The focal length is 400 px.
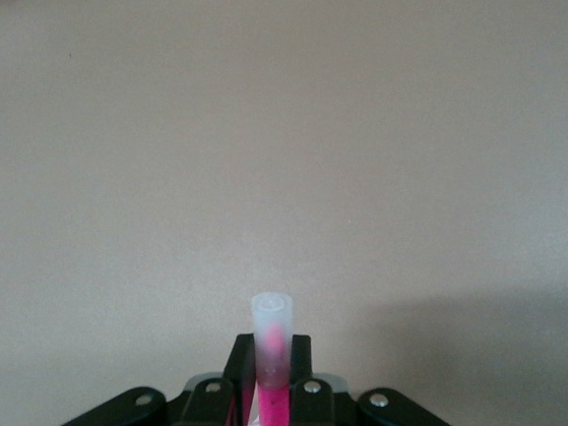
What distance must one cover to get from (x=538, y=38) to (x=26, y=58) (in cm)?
46.0

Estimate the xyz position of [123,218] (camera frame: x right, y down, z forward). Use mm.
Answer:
(-137, 5, 341)

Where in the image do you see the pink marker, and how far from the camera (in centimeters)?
(272, 360), 13.9 centimeters

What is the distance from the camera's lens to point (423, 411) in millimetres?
103

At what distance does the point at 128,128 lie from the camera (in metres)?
0.358

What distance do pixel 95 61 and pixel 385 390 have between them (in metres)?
0.393

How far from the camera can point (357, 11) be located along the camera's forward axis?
1.100 ft

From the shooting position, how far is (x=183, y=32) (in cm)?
36.8

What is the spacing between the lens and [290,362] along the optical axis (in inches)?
5.73

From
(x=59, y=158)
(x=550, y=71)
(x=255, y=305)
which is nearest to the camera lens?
(x=255, y=305)

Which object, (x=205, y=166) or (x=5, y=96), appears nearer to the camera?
(x=205, y=166)

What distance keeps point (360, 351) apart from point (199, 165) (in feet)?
0.646

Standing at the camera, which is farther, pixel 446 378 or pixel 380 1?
pixel 380 1

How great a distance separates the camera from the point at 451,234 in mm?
282

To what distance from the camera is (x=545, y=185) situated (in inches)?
10.86

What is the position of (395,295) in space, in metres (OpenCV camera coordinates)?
(0.081, 0.060, 0.282)

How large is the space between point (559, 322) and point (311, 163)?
0.209 m

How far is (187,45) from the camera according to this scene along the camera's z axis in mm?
364
